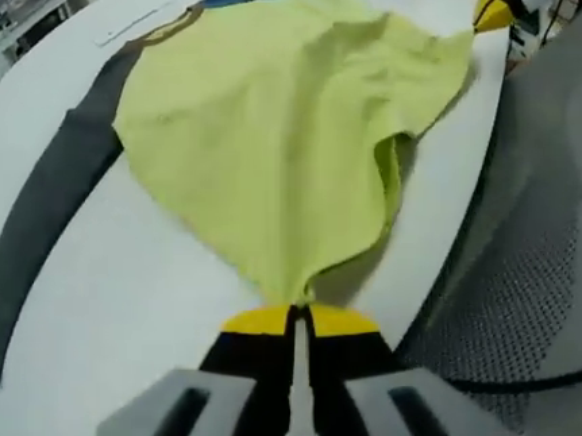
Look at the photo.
Depth of the spot at pixel <122, 50> from the viewer? -> about 31.2cm
Depth of the spot at pixel <150, 375> from the viewer? -> about 14.2cm
Depth of the spot at pixel <139, 19> from the viewer? -> about 38.1cm
Depth of the spot at pixel <169, 180> from the viewer? -> about 19.9cm
Depth of the spot at pixel <353, 365> from the viewer? -> about 7.5cm
Depth of the spot at pixel <307, 29> from the viewer? -> about 27.4cm
